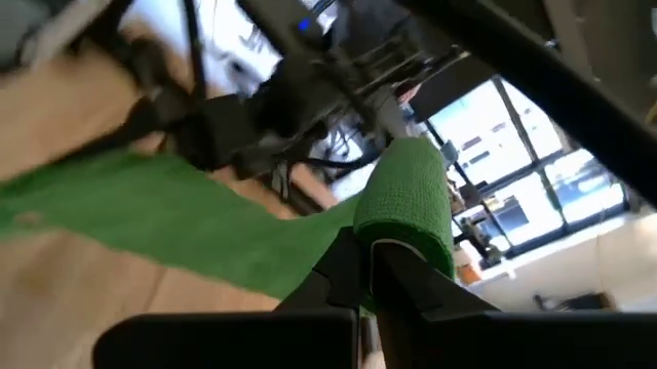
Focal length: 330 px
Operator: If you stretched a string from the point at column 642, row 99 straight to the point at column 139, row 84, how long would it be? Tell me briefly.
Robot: Best guess: 4.227 m.
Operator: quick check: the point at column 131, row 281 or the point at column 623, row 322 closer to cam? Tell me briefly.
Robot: The point at column 623, row 322 is the nearer one.
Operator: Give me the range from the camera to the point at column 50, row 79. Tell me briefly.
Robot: 0.438 m or so.
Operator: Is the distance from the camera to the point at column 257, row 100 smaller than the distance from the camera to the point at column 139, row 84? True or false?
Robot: True
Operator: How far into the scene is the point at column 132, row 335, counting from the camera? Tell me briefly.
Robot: The camera is 0.036 m from the point at column 132, row 335.
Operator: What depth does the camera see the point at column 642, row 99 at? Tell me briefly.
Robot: It's about 3.153 m away.
